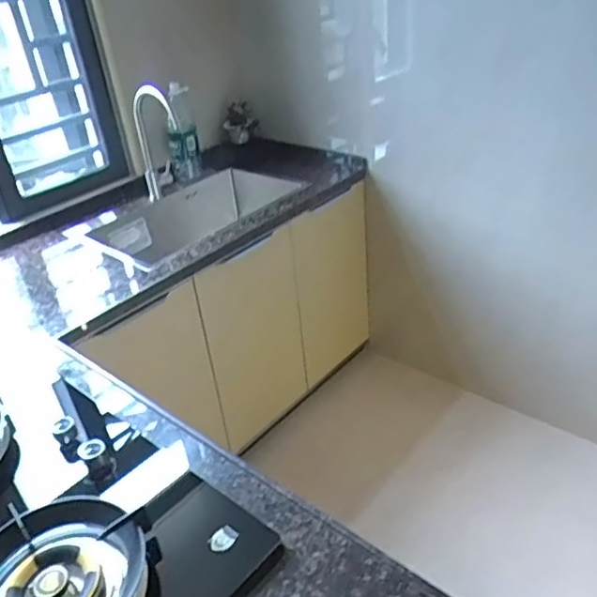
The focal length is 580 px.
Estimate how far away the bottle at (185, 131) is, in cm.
179.4
